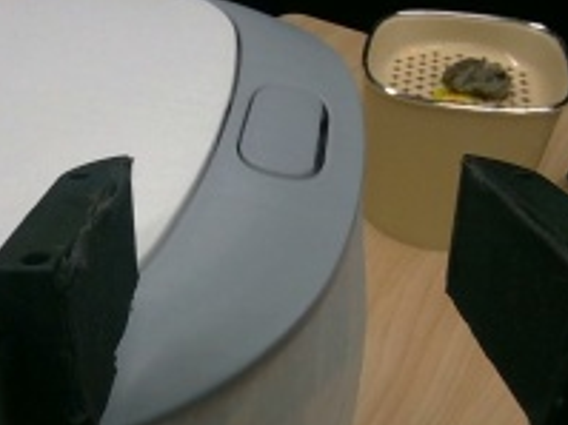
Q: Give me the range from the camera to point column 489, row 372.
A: 39.9 centimetres.
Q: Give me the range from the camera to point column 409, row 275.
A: 46.0 centimetres.
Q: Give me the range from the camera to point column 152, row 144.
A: 15.7 centimetres.
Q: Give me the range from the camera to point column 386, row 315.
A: 43.2 centimetres.
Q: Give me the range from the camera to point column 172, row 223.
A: 13.5 centimetres.
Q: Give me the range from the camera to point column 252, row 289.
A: 12.7 centimetres.
